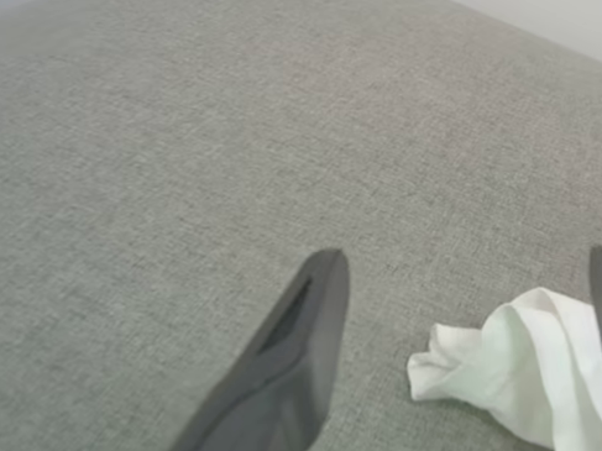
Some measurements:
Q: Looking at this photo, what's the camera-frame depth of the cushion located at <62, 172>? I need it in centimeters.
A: 27.0 centimeters
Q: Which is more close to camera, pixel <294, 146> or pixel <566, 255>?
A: Pixel <566, 255>
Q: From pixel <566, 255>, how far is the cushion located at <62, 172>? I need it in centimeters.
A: 20.5 centimeters
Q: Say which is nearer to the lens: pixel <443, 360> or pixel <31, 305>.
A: Pixel <443, 360>
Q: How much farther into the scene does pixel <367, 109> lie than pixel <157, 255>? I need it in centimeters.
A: 6.9 centimeters
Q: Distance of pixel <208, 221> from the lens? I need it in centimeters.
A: 25.0 centimeters
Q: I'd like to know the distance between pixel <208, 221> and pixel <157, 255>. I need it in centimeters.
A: 2.2 centimeters
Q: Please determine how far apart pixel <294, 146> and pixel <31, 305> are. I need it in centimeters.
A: 11.6 centimeters
